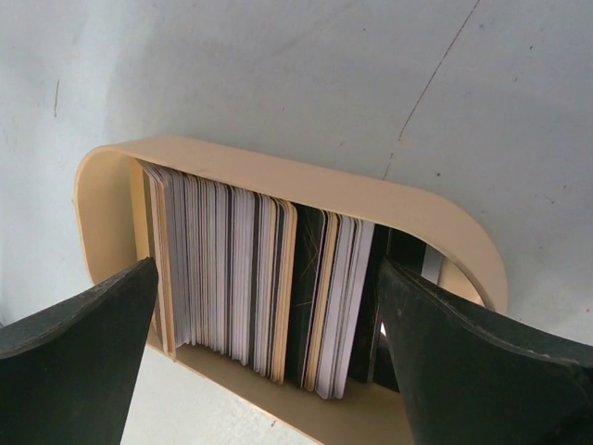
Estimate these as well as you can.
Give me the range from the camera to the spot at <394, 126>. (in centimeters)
It's 14.6 cm away.

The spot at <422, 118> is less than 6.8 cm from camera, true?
No.

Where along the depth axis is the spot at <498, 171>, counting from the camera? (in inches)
Somewhere near 5.3 in.

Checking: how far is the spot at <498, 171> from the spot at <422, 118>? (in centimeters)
~3.0 cm

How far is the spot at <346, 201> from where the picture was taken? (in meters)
0.126 m from the camera.

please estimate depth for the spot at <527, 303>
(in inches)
Around 5.7 in.

